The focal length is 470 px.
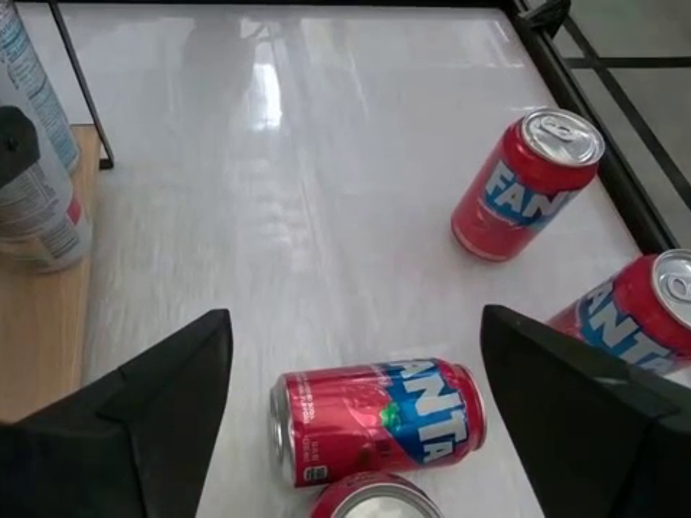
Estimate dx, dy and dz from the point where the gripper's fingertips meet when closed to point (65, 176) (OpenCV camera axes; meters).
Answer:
(-0.161, -0.066, 0.144)

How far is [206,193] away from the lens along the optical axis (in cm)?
39.2

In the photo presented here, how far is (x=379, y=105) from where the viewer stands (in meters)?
0.481

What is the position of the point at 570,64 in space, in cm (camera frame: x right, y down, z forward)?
(87.9, -76.5, 190.0)

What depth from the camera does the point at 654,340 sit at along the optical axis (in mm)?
275

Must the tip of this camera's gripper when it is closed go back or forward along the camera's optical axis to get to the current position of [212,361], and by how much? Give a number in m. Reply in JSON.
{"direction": "back", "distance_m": 0.022}

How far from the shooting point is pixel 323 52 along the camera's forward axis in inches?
19.98

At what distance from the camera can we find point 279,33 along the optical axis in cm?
51.2

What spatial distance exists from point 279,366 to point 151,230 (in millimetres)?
150

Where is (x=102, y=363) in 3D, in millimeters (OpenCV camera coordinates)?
(-167, 72, 309)

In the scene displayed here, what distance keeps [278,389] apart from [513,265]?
9.31 inches

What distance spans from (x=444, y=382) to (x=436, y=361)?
1.8 centimetres

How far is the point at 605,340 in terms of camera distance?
0.298 metres

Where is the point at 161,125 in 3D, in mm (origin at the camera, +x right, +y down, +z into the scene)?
(-169, -123, 419)

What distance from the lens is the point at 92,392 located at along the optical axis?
0.065 metres

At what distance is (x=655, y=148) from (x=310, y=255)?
1.785 meters

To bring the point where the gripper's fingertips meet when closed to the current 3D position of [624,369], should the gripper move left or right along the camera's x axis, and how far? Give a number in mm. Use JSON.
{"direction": "right", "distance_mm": 42}

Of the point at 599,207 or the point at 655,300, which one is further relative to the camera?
the point at 599,207

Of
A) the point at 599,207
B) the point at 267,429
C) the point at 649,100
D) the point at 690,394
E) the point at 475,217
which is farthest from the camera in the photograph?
the point at 649,100

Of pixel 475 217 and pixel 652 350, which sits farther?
pixel 475 217

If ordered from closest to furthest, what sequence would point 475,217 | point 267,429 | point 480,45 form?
1. point 267,429
2. point 475,217
3. point 480,45

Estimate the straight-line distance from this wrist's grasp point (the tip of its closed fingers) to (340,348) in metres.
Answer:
0.242

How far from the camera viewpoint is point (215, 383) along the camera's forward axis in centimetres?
8.9

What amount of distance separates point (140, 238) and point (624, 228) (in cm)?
43.2

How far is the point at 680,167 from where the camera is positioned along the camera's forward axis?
1700mm

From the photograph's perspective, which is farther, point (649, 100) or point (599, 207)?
point (649, 100)

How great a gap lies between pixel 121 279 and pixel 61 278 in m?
0.055
